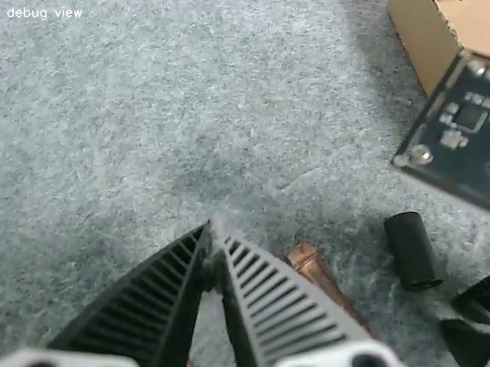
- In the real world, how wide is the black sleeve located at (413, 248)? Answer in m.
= 0.018
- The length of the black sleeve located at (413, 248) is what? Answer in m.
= 0.036
